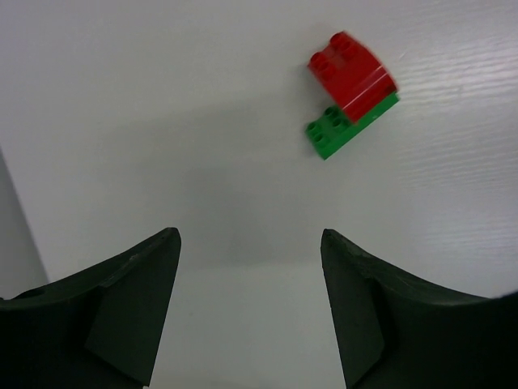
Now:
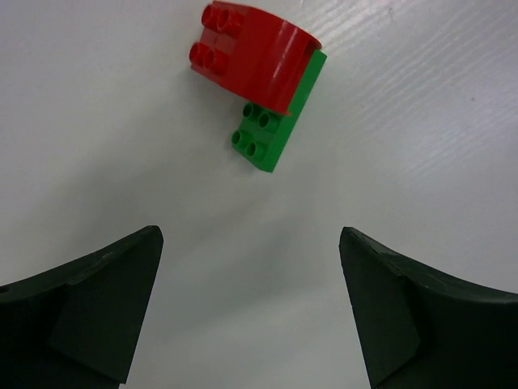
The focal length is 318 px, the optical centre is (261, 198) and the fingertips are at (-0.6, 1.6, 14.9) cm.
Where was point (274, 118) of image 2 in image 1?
[344, 124]
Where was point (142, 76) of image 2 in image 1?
[270, 56]
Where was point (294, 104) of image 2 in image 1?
[362, 120]
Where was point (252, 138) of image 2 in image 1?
[323, 131]
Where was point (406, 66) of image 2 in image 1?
[454, 133]
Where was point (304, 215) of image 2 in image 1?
[331, 205]
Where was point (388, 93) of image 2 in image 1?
[433, 146]
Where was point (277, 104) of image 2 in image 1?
[352, 113]
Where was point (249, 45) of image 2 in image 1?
[352, 70]
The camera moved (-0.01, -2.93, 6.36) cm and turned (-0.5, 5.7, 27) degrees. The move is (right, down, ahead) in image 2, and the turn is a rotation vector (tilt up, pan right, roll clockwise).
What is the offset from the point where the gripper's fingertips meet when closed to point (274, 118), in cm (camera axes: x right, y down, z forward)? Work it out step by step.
In image 1: (344, 124)
Lens distortion: small, but the shift is too small to rely on once the turn is undone
Depth ≈ 15.7 cm
Right of the camera = (x − centre x) × depth / focal length = (274 − 261) × 15.7 / 318 = 0.6 cm
Down from the camera = (y − centre y) × depth / focal length = (118 − 198) × 15.7 / 318 = -3.9 cm
From the fingertips = (right, down, depth) − fingertips = (0.6, -3.9, 15.7) − (-0.6, 1.6, 14.9) = (1.2, -5.5, 0.8) cm
Between the fingers? no
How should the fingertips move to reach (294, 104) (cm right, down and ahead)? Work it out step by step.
In image 1: (362, 120)
Lens distortion: small
With the camera's turn undone = (362, 120) rotated by (0.5, -5.7, -27) degrees = (284, 89)
Disparity in y = 89 − 104 = -15 px
Pixels from centre = 89 − 198 = -109 px
Depth = (focal length × move down − pixels from centre × move ahead) / disparity = (318 × (-2.93) − (-109) × 6.36) / (-15) = (-931.74 − (-693.24)) / (-15) = -238.5 / (-15) = 15.9 cm
Right of the camera = (x − centre x) × depth / focal length = (294 − 261) × 15.9 / 318 = 1.7 cm
Down from the camera = (y − centre y) × depth / focal length = (104 − 198) × 15.9 / 318 = -4.7 cm
From the fingertips = (right, down, depth) − fingertips = (1.7, -4.7, 15.9) − (-0.6, 1.6, 14.9) = (2.3, -6.3, 1.0) cm
Between the fingers? no
